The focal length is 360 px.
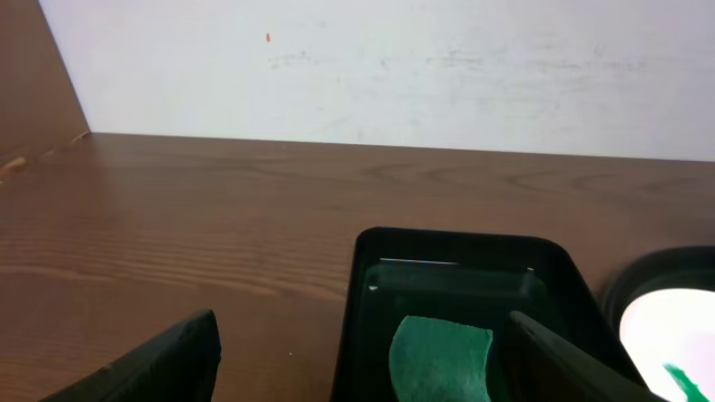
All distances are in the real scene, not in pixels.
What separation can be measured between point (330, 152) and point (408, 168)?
0.130 m

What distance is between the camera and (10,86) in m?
0.516

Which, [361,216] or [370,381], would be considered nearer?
[370,381]

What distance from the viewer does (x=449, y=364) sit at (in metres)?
0.227

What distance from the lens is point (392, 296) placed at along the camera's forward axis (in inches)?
12.57

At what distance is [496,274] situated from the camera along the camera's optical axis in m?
0.343

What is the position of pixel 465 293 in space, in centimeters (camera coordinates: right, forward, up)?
(9.3, 32.3, -8.2)

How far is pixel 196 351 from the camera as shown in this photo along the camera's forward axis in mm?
82

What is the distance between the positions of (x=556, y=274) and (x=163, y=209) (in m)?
0.433

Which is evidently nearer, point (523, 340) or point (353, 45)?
point (523, 340)

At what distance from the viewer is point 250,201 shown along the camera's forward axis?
45.5 cm

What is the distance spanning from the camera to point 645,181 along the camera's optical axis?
503 millimetres

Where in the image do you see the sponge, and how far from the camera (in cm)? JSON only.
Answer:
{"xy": [438, 357], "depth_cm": 23.1}

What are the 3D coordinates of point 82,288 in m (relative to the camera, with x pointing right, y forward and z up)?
(-0.254, 0.327, -0.080)

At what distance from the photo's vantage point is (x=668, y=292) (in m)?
0.298

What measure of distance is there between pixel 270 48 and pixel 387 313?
0.428 meters

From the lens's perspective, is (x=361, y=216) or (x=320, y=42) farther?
(x=320, y=42)

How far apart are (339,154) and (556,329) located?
0.383 m
